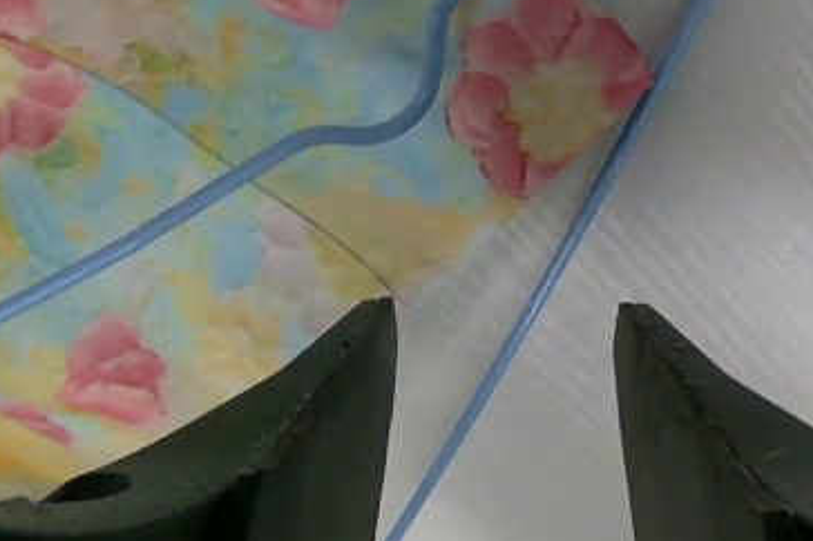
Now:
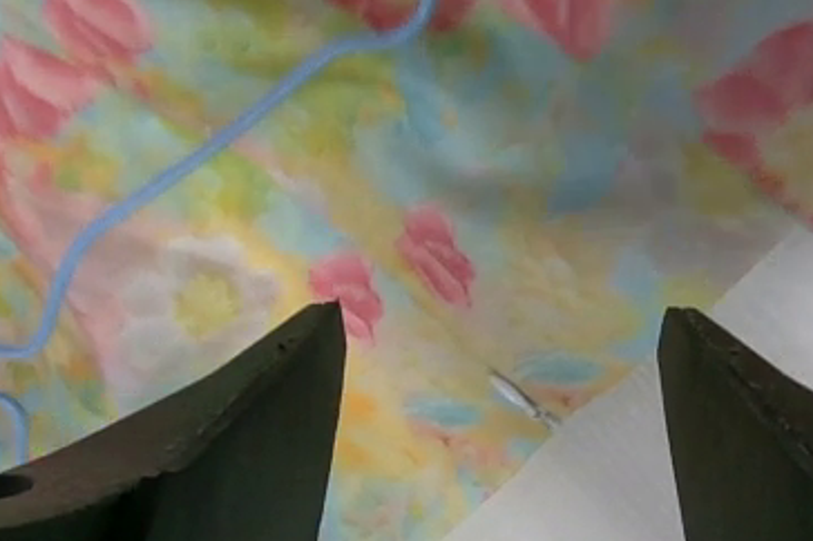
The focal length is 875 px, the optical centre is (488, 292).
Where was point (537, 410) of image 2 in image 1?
hidden
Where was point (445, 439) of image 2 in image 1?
hidden
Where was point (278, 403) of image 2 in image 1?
on the gripper
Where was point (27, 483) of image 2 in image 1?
on the gripper
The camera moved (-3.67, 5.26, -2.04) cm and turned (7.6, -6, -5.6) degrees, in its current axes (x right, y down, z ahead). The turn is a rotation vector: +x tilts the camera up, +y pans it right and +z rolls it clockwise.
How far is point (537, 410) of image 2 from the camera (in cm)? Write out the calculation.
Match in image 1: hidden, so can't triangulate
Depth ≈ 27.9 cm
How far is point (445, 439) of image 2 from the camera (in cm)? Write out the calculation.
Match in image 1: hidden, so can't triangulate
Depth ≈ 29.3 cm
